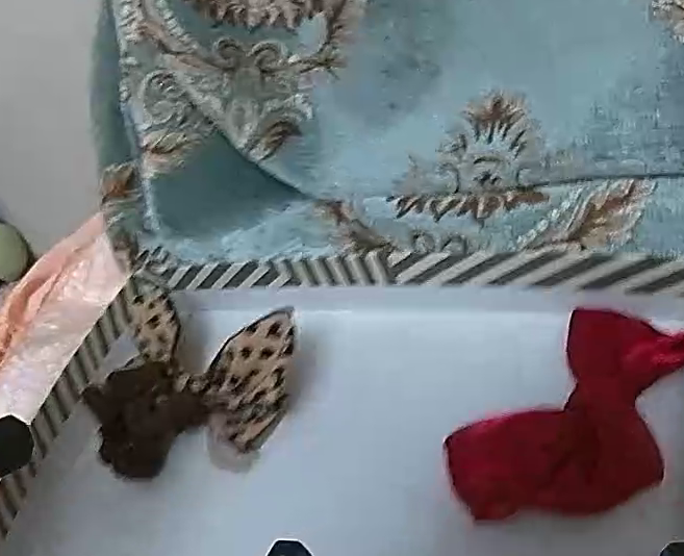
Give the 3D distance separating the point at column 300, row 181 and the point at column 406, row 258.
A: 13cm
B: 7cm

A

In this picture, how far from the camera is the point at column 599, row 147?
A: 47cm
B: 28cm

B

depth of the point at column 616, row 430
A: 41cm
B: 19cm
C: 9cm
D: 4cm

B

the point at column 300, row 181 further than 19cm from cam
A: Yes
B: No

A

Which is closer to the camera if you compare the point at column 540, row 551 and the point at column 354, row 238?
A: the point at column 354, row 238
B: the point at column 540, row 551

B

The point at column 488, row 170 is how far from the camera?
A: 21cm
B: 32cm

B

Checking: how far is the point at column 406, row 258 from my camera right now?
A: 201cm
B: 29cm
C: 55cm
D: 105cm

B

